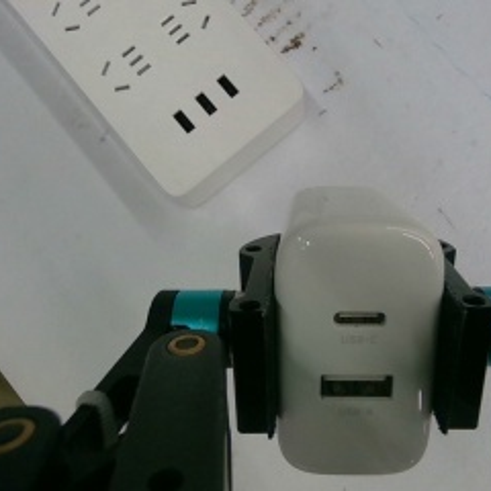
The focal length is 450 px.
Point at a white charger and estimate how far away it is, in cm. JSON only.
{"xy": [361, 256], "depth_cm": 7.7}
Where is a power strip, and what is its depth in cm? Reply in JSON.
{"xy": [193, 91], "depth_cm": 22.0}
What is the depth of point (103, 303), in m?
0.239
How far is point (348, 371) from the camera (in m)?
0.083
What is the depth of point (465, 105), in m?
0.248
